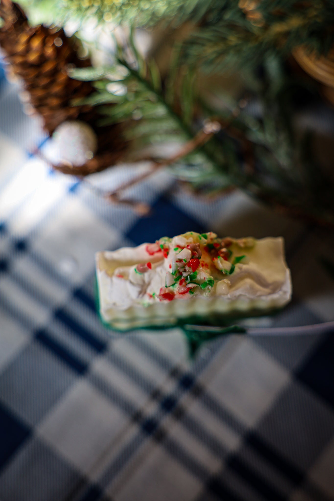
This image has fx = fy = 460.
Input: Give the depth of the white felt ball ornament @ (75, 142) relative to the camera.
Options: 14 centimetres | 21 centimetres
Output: 21 centimetres
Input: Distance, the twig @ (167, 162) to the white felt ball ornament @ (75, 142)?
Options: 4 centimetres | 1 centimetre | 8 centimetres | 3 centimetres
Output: 4 centimetres
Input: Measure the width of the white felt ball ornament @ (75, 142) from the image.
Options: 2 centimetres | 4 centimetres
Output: 2 centimetres
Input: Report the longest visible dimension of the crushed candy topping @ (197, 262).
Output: 5 centimetres
